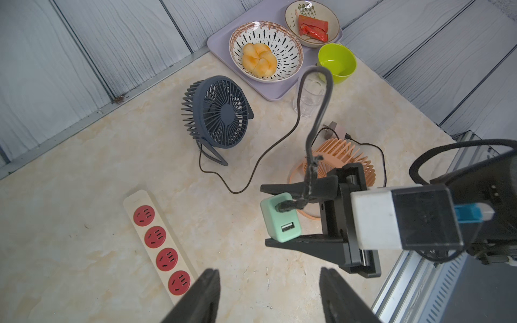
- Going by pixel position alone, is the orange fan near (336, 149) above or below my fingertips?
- The orange fan near (336, 149) appears above the fingertips in the 2D image.
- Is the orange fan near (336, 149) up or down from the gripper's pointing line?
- In gripper coordinates, the vertical direction toward the orange fan near (336, 149) is down.
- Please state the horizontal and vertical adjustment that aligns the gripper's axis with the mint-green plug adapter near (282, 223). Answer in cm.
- To center the mint-green plug adapter near (282, 223) on the tool axis, the gripper moves 2 cm right and 3 cm down.
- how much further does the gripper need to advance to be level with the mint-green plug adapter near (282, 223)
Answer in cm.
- Only counting the approach direction, the mint-green plug adapter near (282, 223) is forward of the fingertip plane by 7 cm.
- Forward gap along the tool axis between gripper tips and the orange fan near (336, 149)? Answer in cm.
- Along where the gripper points, the separation between its tips and the orange fan near (336, 149) is 24 cm.
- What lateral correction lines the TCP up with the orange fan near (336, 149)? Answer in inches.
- Laterally, the orange fan near (336, 149) lies away from the gripper tips by 5 in right.
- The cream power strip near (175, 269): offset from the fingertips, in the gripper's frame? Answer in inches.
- Using the gripper's own axes, the move from the fingertips to the cream power strip near (175, 269) is 6 in left, 8 in down and 6 in forward.
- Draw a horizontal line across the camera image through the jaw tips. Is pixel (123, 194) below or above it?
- In the camera image, pixel (123, 194) is above the jaw tips.
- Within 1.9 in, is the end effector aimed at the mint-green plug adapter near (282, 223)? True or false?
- True
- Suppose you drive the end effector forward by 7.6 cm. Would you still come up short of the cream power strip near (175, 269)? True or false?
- True
